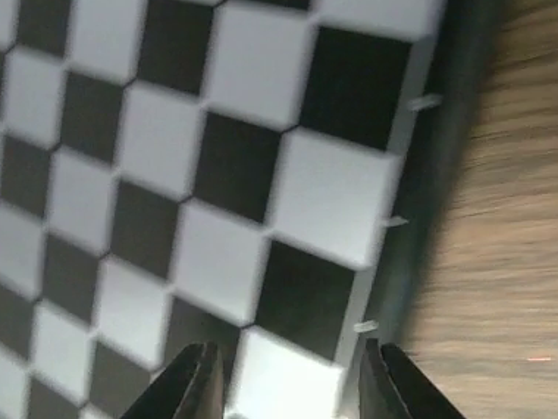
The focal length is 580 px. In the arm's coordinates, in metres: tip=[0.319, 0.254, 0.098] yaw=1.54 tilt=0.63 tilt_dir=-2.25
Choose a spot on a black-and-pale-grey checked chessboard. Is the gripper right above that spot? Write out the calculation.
Black-and-pale-grey checked chessboard: at (210, 141)
Where the gripper would land: (415, 286)
Error right in the image ≈ -0.065 m
Error up in the image ≈ 0.038 m
Image right, in the arm's axes = (cos(yaw), sin(yaw)) = (cos(1.54), sin(1.54)) = (0.031, 1.000)
Image up, in the arm's axes = (-sin(yaw), cos(yaw)) = (-1.000, 0.031)
Move = error right * image right + error up * image up = -0.065 * (0.031, 1.000) + 0.038 * (-1.000, 0.031) = (-0.040, -0.064) m
Target = tip + move = (0.319, 0.254) + (-0.040, -0.064) = (0.279, 0.190) m
Length of the move = sqrt((-0.040)^2 + (-0.064)^2) = 0.075 m
Lined up (within 0.02 m)? 0.075 >= 0.02, so no
